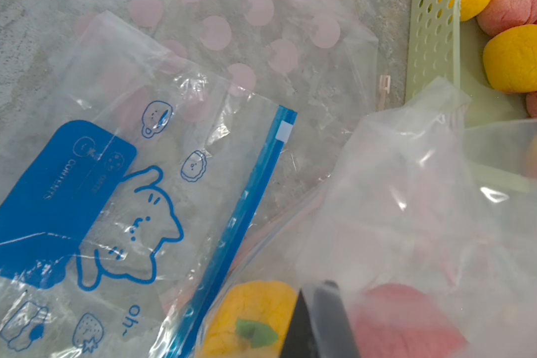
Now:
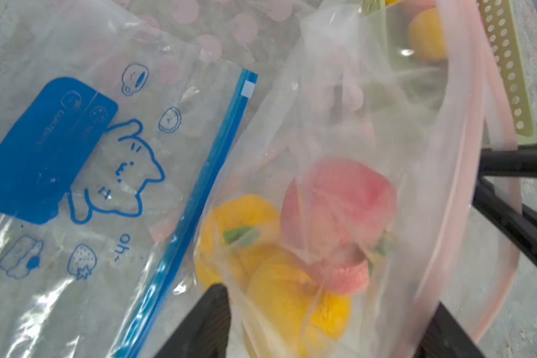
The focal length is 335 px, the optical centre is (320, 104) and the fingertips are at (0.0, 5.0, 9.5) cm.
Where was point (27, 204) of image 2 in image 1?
[32, 266]
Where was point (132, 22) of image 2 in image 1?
[157, 51]
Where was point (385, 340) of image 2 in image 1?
out of view
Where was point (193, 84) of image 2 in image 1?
[222, 122]
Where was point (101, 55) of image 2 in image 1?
[121, 92]
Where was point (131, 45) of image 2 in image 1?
[154, 79]
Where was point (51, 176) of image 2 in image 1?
[60, 234]
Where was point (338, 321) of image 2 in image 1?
out of view
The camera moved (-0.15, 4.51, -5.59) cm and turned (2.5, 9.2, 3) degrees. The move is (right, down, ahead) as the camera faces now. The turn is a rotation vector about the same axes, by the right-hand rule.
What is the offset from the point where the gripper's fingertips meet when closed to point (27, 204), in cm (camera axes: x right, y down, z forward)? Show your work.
Match in image 1: (32, 266)
Lens distortion: small
Corrected for the turn = (32, 266) rotated by (-2.5, -9.2, -3) degrees = (-76, 335)
Parallax in y = 335 - 204 = 131 px
Pixels from centre = 335 - 104 = 231 px
Depth = (focal length * move down - pixels from centre * move ahead) / parallax = (335 * 4.51 - 231 * (-5.59)) / 131 = (1510.85 - (-1291.29)) / 131 = 2802.14 / 131 = 21.4 cm
Right of the camera ~ -18.8 cm
Down from the camera ~ 5.9 cm
Offset = (right, down, depth) - fingertips = (-18.8, 5.9, 21.4) - (0.0, 5.0, 9.5) = (-18.8, 0.9, 11.9) cm
If I closed now, would that point be between the fingertips? no
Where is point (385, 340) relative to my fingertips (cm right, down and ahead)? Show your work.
Match in image 1: out of view, so can't triangulate
Depth by eye ~ 8.2 cm
Right of the camera ~ 1.6 cm
Down from the camera ~ 5.4 cm
Offset = (right, down, depth) - fingertips = (1.6, 5.4, 8.2) - (0.0, 5.0, 9.5) = (1.6, 0.4, -1.3) cm
If I closed now, would that point be between the fingertips? yes
